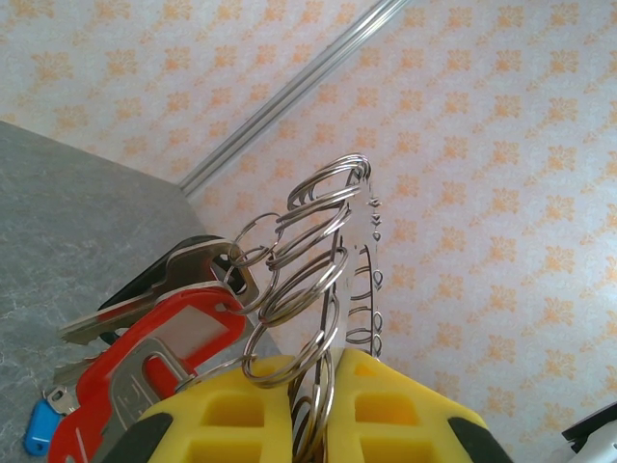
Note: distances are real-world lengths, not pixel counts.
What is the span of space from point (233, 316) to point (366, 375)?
34 millimetres

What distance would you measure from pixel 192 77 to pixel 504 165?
2.027ft

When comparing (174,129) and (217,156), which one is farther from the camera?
(217,156)

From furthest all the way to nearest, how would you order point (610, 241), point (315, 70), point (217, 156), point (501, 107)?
point (217, 156) → point (315, 70) → point (501, 107) → point (610, 241)

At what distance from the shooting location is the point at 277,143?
89.5cm

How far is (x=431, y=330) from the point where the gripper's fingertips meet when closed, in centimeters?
71.3

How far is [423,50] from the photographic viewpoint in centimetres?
80.6

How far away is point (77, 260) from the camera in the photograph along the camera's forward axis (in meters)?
0.468

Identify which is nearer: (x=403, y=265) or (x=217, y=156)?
(x=403, y=265)

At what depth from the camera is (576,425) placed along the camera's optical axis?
0.436 m

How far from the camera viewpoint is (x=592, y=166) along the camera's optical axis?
0.683m

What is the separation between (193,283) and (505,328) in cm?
74.5

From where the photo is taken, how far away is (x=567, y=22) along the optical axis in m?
0.721

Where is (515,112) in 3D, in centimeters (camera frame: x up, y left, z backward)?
(23.4, -41.3, -73.5)

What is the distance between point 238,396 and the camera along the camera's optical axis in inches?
2.82

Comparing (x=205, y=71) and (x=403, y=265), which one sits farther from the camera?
(x=403, y=265)

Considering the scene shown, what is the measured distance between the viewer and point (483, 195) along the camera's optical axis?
0.739 metres

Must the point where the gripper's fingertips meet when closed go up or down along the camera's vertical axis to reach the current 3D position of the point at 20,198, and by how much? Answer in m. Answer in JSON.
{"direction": "up", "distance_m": 0.077}

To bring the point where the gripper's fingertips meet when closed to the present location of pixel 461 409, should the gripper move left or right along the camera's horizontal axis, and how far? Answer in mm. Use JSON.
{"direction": "right", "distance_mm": 26}

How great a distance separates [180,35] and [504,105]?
615 millimetres

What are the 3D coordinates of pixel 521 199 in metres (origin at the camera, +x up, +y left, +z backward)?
(0.063, -0.414, -0.717)

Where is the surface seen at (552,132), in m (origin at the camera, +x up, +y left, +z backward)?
(0.188, -0.471, -0.710)

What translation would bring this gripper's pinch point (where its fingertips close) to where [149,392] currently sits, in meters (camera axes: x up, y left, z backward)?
(-0.005, 0.040, -0.001)

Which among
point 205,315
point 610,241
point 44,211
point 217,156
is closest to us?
point 205,315

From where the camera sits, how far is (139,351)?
96 mm

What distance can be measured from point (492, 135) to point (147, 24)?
645mm

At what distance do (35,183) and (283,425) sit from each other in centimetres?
56.8
